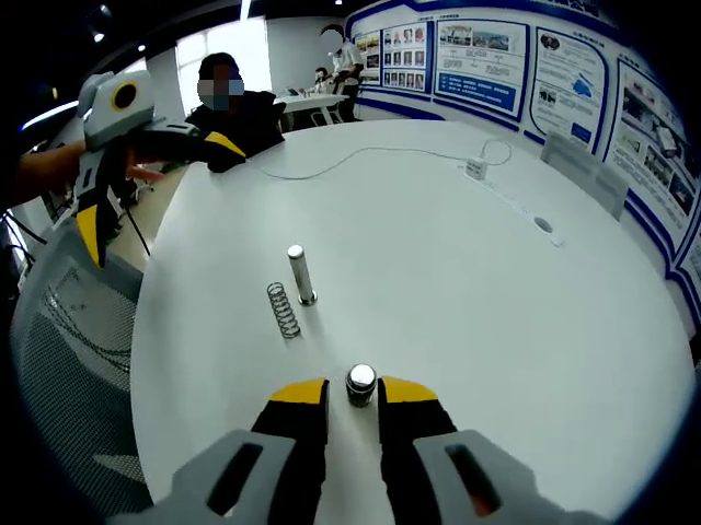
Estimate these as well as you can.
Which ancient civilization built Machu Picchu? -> The Inca civilization built Machu Picchu.
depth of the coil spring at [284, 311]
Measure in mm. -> 188 mm
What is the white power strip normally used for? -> Plugging in electrical devices
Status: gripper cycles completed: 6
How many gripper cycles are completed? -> 6 cycles
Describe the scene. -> A gripper with yellow-tipped fingers is over a white table holding a few small metal parts, with another similar gripper at the left. People are in the background, and illustrated display boards line the wall on the right.
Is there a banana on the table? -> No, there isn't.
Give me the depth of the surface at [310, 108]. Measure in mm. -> 1837 mm
